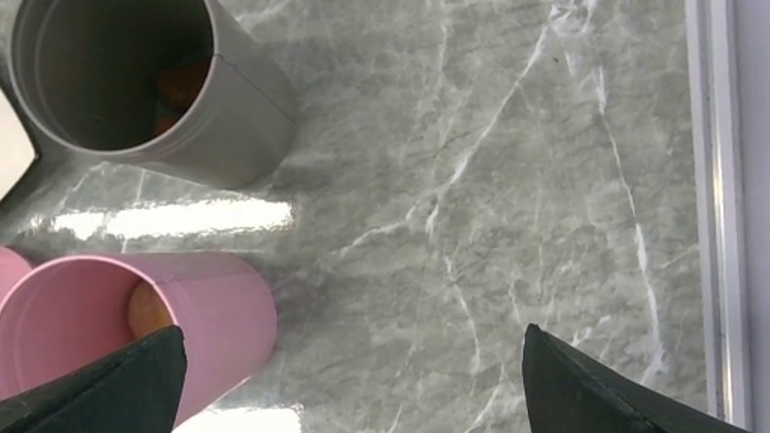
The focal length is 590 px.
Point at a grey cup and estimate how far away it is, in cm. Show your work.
Location: (116, 11)
Endpoints: (14, 27), (290, 89)
Size in the image = √((290 − 14)² + (89 − 27)²) = 283 px
Actual size ≈ 16.4 cm
Depth = focal length × actual size / size in the image = 590 × 16.4 / 283 = 34.2 cm
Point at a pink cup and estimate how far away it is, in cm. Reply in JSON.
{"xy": [60, 319], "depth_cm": 33.6}
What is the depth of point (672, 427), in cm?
8.3
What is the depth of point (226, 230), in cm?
43.5
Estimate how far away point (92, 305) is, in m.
0.366
